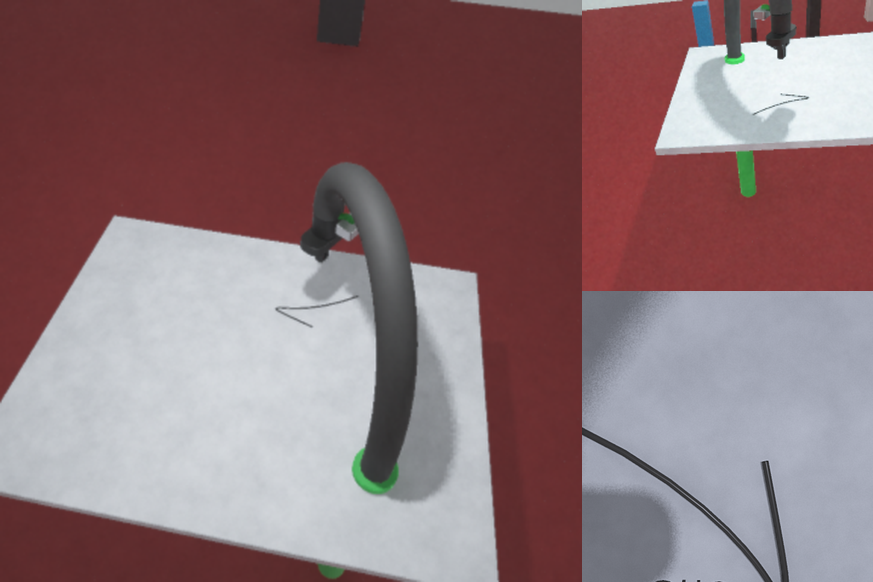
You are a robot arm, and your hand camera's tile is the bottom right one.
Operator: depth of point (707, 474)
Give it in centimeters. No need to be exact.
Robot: Around 29 cm.
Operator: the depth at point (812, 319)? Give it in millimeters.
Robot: About 299 mm.
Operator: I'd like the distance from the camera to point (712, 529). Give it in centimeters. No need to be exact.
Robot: About 29 cm.
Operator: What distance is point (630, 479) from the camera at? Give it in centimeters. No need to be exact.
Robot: Estimated at 29 cm.
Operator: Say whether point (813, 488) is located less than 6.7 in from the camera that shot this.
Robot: No
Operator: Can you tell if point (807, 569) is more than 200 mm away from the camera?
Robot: Yes
